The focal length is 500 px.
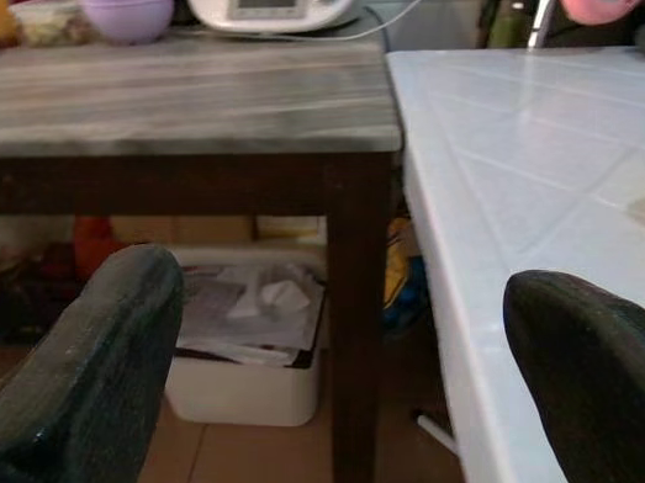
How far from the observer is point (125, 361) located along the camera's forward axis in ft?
0.22

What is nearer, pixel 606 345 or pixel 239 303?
pixel 606 345

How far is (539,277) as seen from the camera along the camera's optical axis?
93 mm

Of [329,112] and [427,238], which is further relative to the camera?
[329,112]

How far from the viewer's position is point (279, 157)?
42.8cm

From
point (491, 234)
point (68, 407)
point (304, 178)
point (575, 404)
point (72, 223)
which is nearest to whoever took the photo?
point (68, 407)

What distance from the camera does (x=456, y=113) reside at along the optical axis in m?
0.45

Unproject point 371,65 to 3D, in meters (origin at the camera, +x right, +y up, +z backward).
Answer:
(0.058, 0.207, -0.594)

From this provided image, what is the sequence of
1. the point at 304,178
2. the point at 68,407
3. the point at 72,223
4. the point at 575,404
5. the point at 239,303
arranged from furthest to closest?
the point at 72,223 > the point at 239,303 > the point at 304,178 > the point at 575,404 > the point at 68,407

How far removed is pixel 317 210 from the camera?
46.9 centimetres

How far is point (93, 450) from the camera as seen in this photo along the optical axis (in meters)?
0.06

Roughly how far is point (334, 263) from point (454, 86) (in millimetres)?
220

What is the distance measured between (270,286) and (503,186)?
0.66 metres

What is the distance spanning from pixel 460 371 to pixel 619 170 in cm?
22.3

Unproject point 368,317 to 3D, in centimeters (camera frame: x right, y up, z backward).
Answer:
(4.9, -8.3, -54.7)

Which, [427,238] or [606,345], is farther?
[427,238]

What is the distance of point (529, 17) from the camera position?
673 mm

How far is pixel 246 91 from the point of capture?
1.715 feet

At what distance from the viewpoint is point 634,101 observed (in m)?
0.46

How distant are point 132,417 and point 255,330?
2.620 ft

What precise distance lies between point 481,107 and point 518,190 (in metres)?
0.18

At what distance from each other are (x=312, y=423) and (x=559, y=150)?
2.551 feet

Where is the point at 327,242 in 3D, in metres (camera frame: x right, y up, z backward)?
(0.005, -0.001, -0.490)
